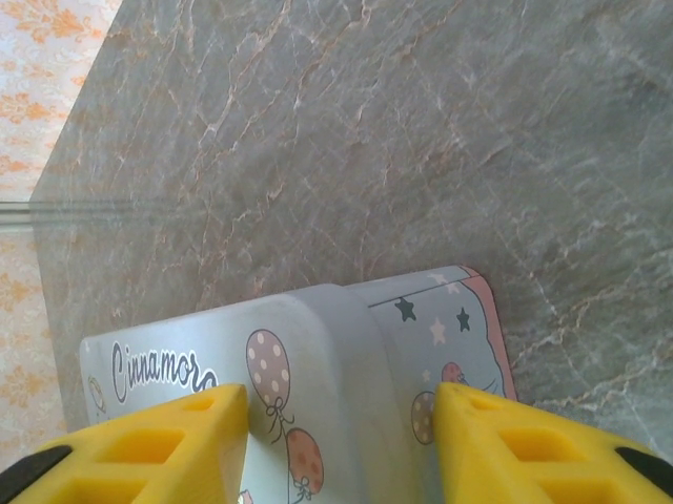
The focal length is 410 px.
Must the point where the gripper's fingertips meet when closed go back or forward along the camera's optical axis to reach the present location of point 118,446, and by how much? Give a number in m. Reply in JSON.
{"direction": "back", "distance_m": 0.026}

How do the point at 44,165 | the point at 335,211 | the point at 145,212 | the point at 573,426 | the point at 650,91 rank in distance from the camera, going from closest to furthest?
the point at 573,426
the point at 650,91
the point at 335,211
the point at 145,212
the point at 44,165

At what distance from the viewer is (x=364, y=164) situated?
0.528 ft

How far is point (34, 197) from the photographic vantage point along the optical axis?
57.6 cm

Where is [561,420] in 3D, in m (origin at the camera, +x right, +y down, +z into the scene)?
(0.039, 0.031, 0.072)

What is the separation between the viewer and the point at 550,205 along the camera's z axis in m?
0.12

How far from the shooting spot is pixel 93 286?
41.7 cm

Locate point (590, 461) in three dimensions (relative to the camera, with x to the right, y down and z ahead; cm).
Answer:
(3.7, 3.2, 6.1)

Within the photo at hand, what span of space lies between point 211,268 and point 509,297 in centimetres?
17.9

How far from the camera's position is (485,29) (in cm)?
12.4

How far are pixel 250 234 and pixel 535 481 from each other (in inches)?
7.16

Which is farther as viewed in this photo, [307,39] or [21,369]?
[21,369]

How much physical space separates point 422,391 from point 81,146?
440 millimetres

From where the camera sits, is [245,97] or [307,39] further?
[245,97]

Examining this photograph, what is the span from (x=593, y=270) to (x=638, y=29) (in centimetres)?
6.0

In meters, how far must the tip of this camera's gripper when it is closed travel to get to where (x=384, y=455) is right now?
0.02

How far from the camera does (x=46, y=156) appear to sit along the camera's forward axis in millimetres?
518

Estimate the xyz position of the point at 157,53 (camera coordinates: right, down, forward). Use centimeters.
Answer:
(-12.4, -13.2, 27.5)

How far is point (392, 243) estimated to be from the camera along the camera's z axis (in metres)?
0.15

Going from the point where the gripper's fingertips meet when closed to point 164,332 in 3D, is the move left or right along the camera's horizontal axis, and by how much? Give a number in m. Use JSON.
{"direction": "left", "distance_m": 0.053}

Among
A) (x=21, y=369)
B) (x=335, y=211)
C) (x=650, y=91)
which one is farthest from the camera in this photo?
(x=21, y=369)

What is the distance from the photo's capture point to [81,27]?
34.1cm

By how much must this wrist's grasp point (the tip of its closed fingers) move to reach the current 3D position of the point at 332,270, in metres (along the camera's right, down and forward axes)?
(-0.004, -0.026, 0.085)

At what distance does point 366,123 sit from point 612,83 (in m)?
0.08

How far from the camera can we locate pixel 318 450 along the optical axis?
3.04 inches

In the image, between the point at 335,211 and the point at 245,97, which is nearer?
the point at 335,211

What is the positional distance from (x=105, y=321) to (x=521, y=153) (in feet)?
1.35
